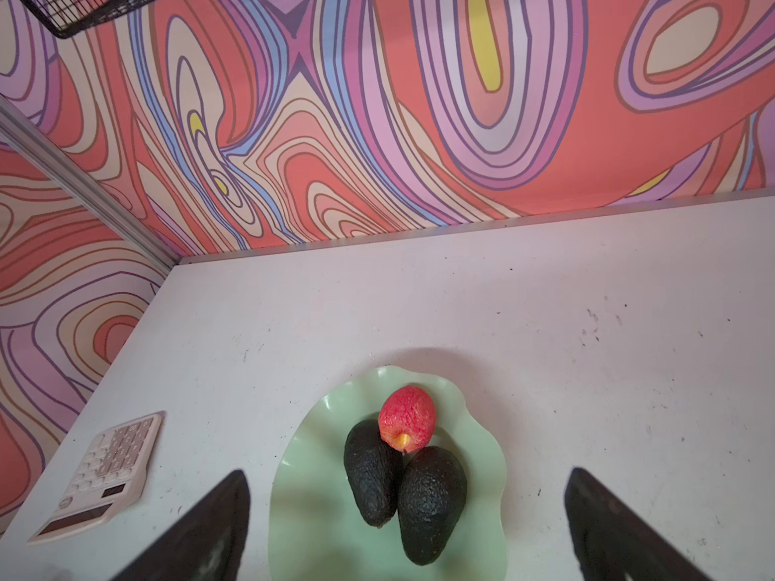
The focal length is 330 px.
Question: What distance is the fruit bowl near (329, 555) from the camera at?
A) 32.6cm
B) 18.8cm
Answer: A)

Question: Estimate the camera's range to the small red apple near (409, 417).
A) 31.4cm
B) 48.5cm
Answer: A)

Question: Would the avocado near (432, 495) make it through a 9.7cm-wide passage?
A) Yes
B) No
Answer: A)

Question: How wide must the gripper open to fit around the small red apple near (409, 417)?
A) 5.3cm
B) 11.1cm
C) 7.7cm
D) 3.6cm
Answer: A)

